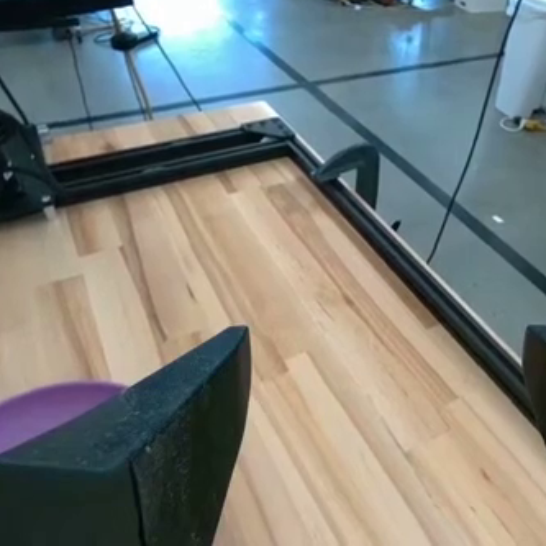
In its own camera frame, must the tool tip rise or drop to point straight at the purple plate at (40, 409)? Go down.
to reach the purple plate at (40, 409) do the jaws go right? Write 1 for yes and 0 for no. 0
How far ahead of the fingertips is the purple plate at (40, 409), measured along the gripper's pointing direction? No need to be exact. Roughly 25 centimetres ahead of the tips.
